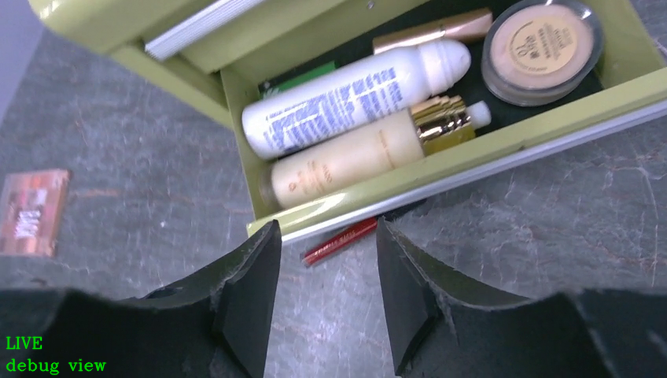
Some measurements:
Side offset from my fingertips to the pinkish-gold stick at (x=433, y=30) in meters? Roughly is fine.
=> right by 0.07 meters
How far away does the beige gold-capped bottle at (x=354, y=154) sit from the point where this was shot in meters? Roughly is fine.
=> approximately 0.22 meters
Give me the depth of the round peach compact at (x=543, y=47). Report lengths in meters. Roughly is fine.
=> approximately 0.20 meters
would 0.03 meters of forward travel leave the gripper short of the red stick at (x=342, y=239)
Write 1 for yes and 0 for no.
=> 1
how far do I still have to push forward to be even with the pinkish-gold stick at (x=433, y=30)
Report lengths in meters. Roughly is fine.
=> approximately 0.15 meters
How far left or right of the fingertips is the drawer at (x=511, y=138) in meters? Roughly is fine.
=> right by 0.09 meters
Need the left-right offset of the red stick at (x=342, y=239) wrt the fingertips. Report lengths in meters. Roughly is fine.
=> right by 0.01 meters
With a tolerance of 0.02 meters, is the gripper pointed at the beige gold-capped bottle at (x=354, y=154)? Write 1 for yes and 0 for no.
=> 0
